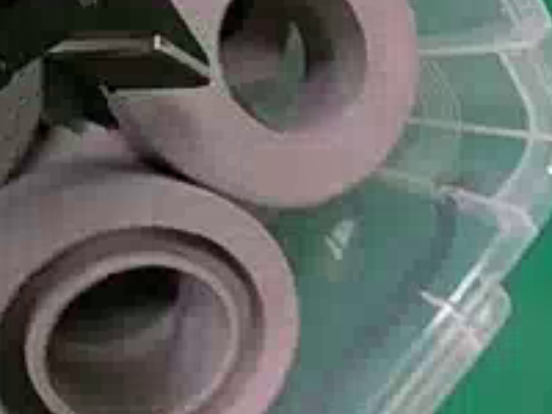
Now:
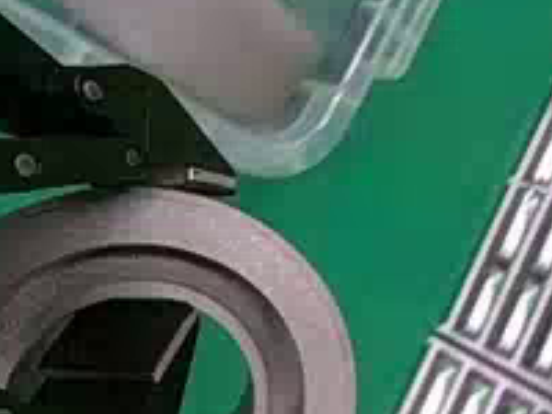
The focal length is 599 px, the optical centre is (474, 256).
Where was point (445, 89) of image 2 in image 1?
out of view
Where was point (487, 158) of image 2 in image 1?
out of view
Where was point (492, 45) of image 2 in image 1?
[492, 398]
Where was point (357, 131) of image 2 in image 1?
out of view
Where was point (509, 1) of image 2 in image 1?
[521, 350]
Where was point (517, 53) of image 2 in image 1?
[522, 404]
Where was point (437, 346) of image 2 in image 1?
out of view
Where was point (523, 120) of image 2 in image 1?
out of view
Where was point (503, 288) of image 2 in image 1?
out of view
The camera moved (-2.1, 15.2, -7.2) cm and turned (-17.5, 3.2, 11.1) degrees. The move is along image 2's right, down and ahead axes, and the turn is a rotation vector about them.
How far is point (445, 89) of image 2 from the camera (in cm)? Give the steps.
In image 1: out of view, so can't triangulate
Depth by eye: about 49.9 cm
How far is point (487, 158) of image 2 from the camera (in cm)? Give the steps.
In image 1: out of view, so can't triangulate
Depth by eye: about 56.2 cm
